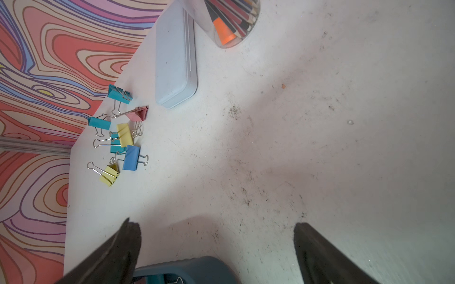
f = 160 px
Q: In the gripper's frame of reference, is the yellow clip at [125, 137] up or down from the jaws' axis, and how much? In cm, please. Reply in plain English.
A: The gripper's vertical error to the yellow clip at [125, 137], expressed in its own frame, is 7.2 cm down.
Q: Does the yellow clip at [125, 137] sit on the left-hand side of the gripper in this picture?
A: yes
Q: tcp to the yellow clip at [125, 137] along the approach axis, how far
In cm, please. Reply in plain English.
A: Moving straight along its axis, the tool tip reaches the level of the yellow clip at [125, 137] after 27.8 cm.
